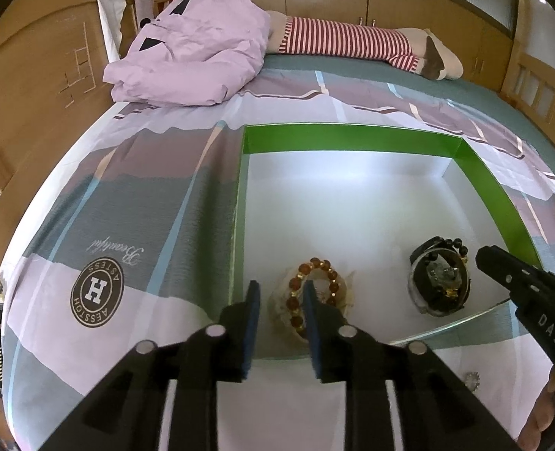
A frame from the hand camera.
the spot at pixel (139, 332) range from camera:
6.5 inches
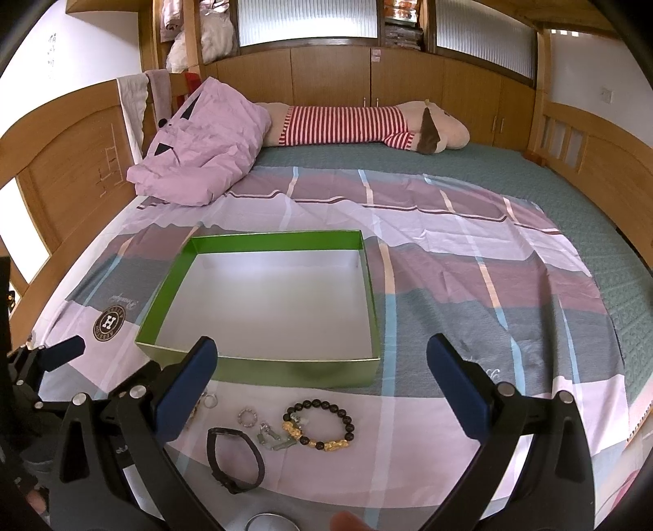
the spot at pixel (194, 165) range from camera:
24.6 inches
